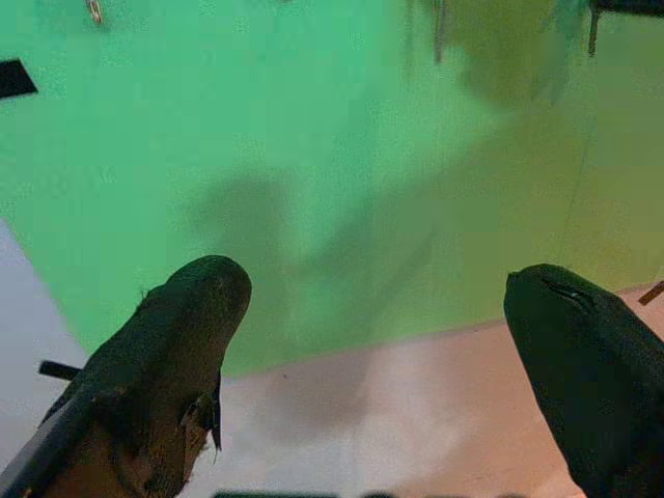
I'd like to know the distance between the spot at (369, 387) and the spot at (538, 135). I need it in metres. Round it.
0.27 m
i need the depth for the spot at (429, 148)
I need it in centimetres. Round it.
29 cm
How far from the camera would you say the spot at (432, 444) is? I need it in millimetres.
491 mm
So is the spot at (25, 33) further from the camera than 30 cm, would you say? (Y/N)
N
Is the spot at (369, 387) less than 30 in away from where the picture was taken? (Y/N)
Y
